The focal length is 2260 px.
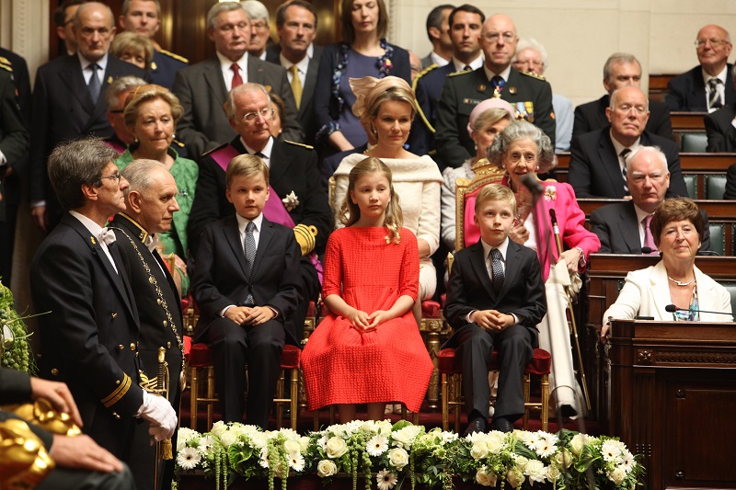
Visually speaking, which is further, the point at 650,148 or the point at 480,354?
the point at 650,148

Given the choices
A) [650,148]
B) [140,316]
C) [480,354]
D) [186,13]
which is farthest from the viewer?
[186,13]

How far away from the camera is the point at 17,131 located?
1364cm

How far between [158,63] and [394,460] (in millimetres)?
6416

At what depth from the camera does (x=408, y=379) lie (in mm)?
10352

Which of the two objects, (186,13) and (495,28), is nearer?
(495,28)

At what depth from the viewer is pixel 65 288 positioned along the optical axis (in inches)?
278

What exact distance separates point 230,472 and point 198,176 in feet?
10.1

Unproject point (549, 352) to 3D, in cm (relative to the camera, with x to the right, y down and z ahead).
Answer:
(90, 54, 1122)

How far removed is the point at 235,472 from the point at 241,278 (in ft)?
5.58

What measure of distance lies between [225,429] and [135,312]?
83.1 inches

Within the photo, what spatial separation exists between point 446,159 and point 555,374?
9.24ft

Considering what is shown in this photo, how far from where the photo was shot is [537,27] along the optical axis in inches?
737

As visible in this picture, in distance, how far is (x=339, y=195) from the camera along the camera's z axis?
12211mm

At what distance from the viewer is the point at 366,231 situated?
1115 centimetres

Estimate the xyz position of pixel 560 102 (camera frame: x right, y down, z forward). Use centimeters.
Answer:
(143, -106, 1672)

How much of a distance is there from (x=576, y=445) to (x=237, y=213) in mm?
2501

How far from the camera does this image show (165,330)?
8039 millimetres

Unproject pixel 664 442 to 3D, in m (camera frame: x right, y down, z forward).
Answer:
(1.29, 0.86, 9.79)

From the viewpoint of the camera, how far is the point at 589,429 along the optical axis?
432 inches

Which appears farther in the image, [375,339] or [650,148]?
[650,148]

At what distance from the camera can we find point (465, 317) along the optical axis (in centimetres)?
1074

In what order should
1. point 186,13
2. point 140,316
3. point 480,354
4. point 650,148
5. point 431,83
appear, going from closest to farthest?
point 140,316, point 480,354, point 650,148, point 431,83, point 186,13
